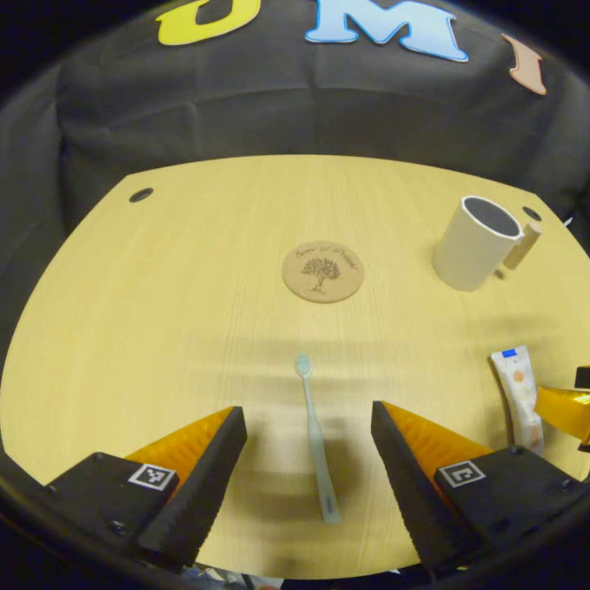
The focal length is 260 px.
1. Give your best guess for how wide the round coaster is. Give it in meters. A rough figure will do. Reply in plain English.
My estimate is 0.09 m.
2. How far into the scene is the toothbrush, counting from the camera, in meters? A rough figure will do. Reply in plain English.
Roughly 0.22 m.
